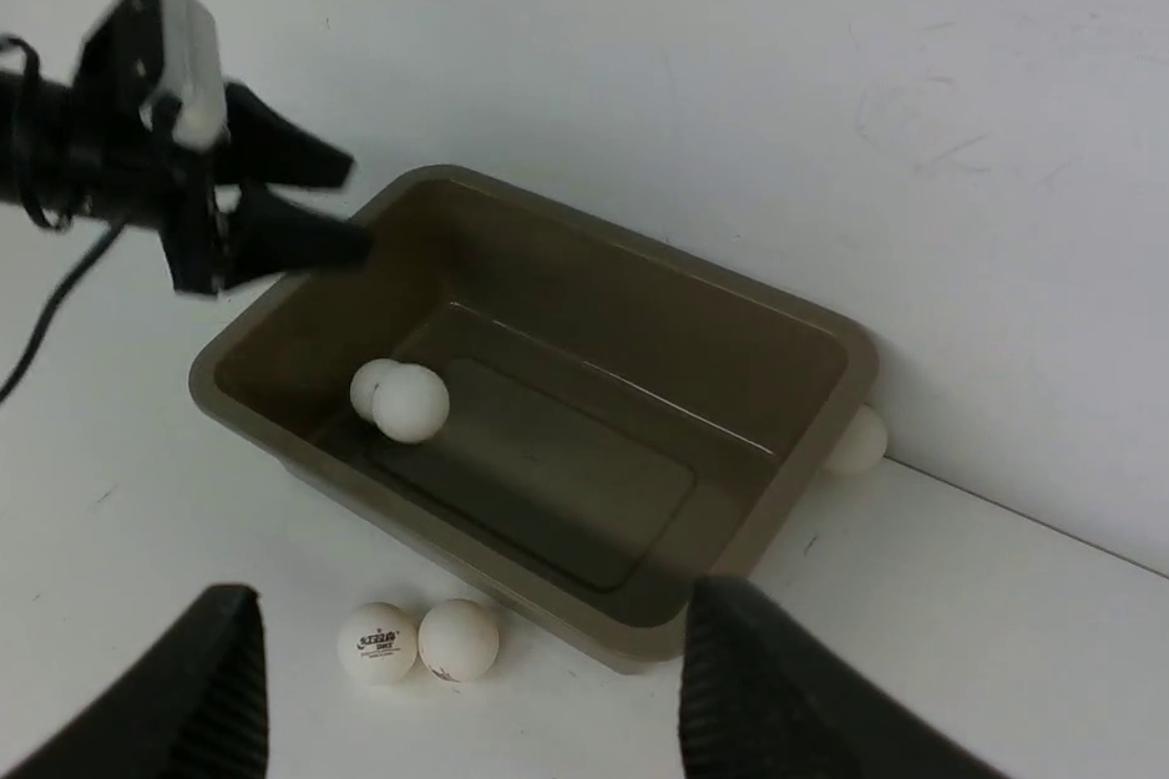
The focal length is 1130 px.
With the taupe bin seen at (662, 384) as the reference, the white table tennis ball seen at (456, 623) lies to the left in the picture.
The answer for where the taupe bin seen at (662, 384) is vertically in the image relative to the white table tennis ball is up.
